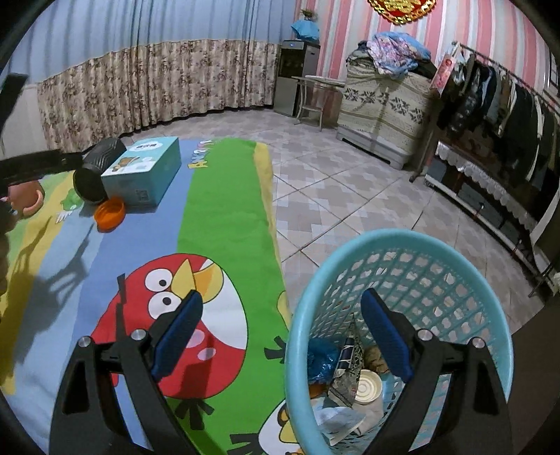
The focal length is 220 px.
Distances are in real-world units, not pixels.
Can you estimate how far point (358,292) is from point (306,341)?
Estimated: 15.1 centimeters.

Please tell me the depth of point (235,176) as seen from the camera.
Around 27.5 centimeters.

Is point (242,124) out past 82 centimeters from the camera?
yes

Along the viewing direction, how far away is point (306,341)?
11.4 centimeters.

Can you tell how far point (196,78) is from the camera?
Close to 179.5 centimeters.

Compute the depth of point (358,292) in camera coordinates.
Depth: 24.2 centimeters.

